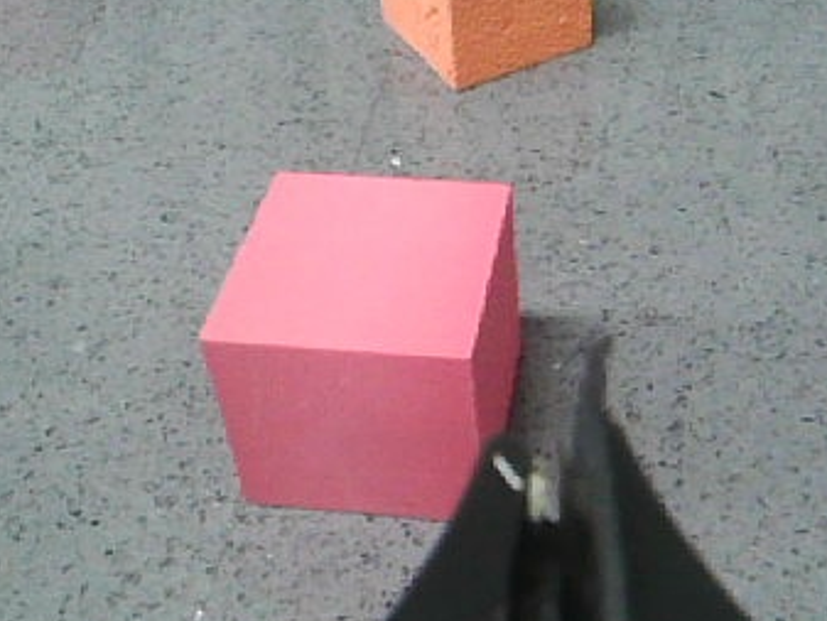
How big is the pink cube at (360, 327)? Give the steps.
Actual span ≈ 8.3 cm
Endpoints: (350, 510), (370, 177)
Span in the image = √((370 − 350)² + (510 − 177)²) = 334 px
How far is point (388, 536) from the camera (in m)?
0.296
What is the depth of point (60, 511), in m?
0.306
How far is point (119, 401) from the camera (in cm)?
33.4
